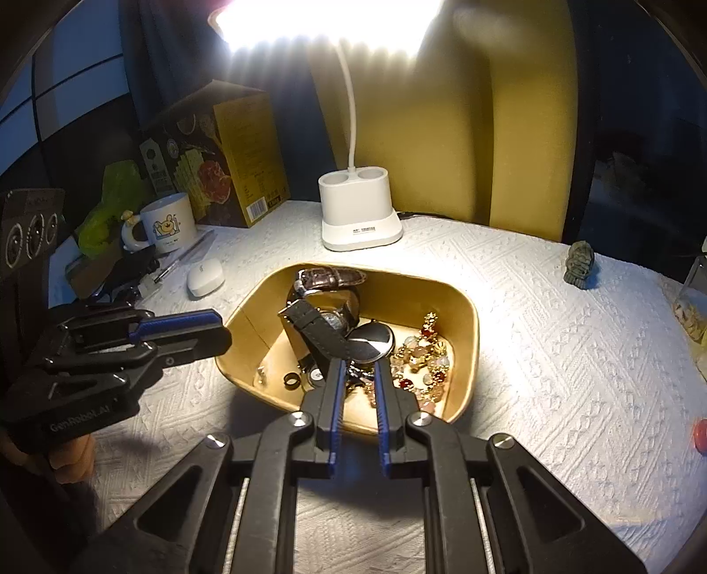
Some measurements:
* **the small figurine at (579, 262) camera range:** 211 millimetres
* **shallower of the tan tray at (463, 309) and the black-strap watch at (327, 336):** The black-strap watch
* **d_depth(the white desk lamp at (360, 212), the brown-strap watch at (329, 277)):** 157 millimetres
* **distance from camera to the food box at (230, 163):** 334 millimetres
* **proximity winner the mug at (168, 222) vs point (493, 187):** Point (493, 187)
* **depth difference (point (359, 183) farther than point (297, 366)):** 109 millimetres
